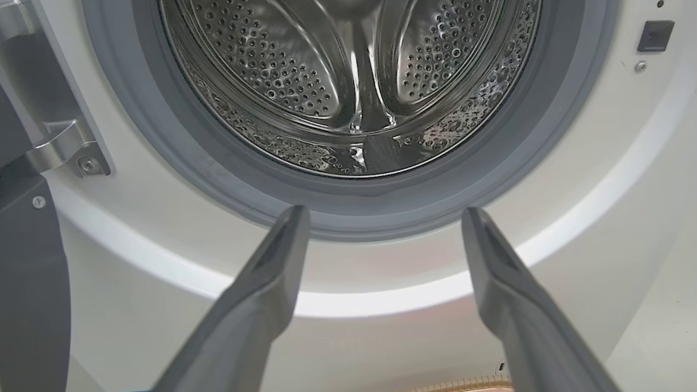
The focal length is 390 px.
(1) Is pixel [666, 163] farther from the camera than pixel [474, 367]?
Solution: Nope
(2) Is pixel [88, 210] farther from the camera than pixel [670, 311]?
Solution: Nope
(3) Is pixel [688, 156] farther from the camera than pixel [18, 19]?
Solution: Yep
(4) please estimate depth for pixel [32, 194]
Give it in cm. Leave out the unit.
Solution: 21.4
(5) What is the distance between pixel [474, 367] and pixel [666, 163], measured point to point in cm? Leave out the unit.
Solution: 27.6
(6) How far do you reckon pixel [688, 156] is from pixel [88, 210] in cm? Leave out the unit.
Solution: 42.4
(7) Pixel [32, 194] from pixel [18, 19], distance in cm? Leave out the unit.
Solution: 8.9
